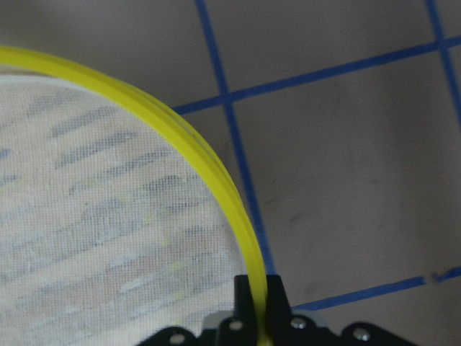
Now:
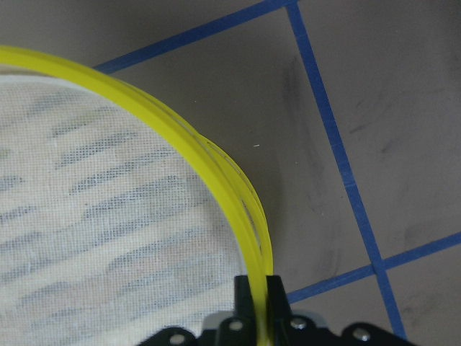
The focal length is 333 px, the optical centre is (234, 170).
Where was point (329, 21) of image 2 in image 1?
[256, 117]
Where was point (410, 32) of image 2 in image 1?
[318, 131]
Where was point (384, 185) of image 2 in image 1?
[289, 248]
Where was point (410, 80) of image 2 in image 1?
[315, 168]
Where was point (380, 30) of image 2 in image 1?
[295, 128]
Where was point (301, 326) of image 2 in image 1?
on the gripper
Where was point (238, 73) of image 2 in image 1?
hidden
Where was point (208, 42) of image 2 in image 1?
hidden
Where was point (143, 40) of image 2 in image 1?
hidden
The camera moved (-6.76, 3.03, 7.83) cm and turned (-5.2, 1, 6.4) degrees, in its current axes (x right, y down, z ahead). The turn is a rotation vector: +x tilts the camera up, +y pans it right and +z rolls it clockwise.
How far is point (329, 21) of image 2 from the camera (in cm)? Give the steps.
In image 1: (256, 117)
Lens distortion: small
Corrected for the turn = (256, 117) rotated by (5.2, -1, -6.4) degrees = (243, 84)
Parallax in x = 243 - 329 = -86 px
Pixels from centre = 243 - 234 = 9 px
Depth = (focal length · move right - pixels from centre · move ahead) / parallax = (333 · (-6.76) - 9 · 7.83) / (-86) = (-2251.08 - 70.47) / (-86) = -2321.55 / (-86) = 27.0 cm
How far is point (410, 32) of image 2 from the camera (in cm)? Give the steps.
In image 1: (318, 131)
Lens distortion: small
Corrected for the turn = (318, 131) rotated by (5.2, -1, -6.4) degrees = (307, 91)
Parallax in x = 307 - 410 = -103 px
Pixels from centre = 307 - 234 = 73 px
Depth = (focal length · move right - pixels from centre · move ahead) / parallax = (333 · (-6.76) - 73 · 7.83) / (-103) = (-2251.08 - 571.59) / (-103) = -2822.67 / (-103) = 27.4 cm
